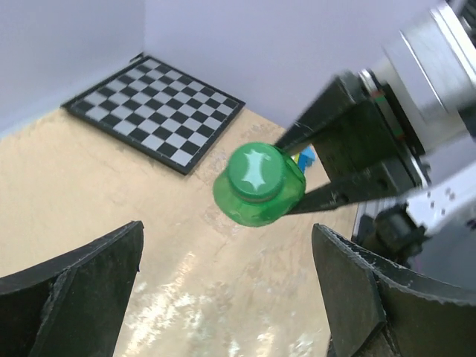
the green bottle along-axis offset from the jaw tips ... 0.013 meters
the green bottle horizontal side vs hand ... Right
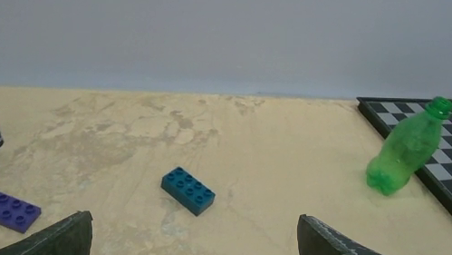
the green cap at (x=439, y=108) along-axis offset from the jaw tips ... 0.274 meters
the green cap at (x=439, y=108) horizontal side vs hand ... Right
